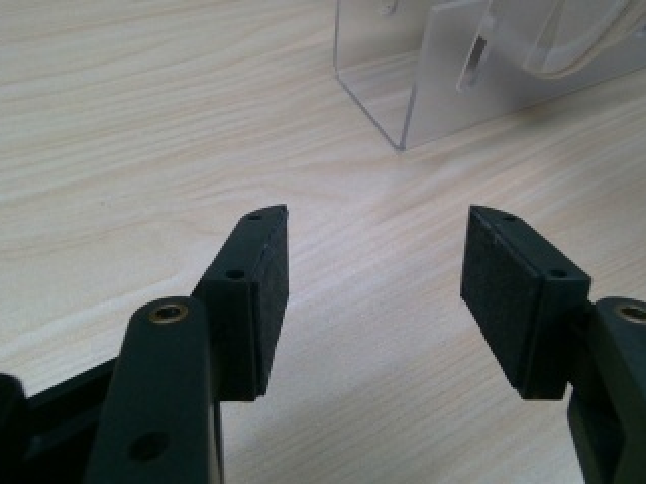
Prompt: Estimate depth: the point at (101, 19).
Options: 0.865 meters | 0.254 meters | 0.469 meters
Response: 0.254 meters

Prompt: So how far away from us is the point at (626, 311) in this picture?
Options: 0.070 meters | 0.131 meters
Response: 0.070 meters

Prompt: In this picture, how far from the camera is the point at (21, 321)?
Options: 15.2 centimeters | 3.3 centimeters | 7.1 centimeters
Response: 15.2 centimeters

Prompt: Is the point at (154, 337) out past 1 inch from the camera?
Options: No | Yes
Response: Yes

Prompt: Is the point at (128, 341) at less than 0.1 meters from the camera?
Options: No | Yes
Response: Yes

